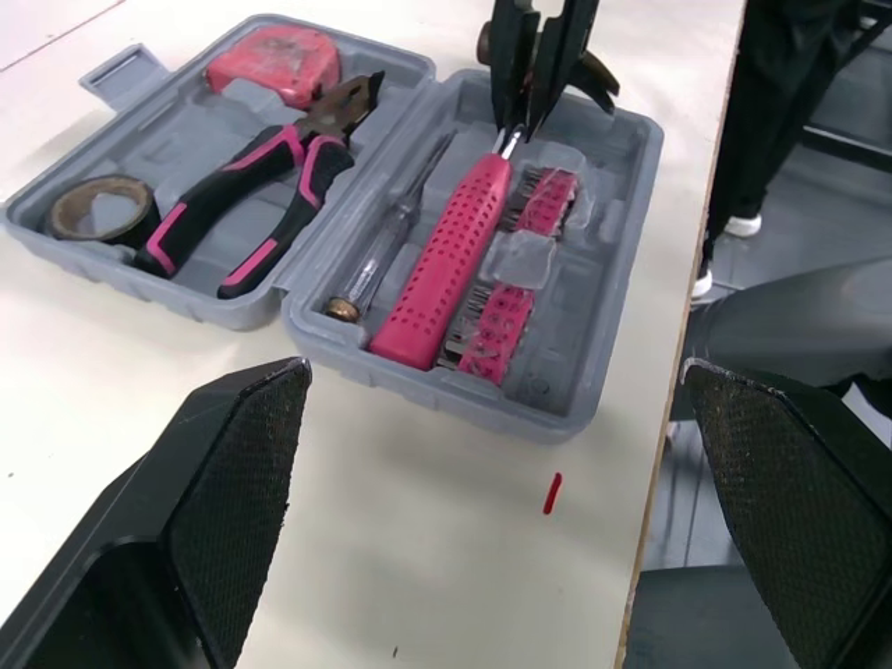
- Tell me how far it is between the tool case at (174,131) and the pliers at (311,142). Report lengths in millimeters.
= 73
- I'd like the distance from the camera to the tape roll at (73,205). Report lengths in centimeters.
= 23.1
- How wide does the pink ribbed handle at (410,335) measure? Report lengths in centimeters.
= 2.3
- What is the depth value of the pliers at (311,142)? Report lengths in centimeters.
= 26.0
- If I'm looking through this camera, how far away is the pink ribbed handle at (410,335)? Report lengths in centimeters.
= 20.1
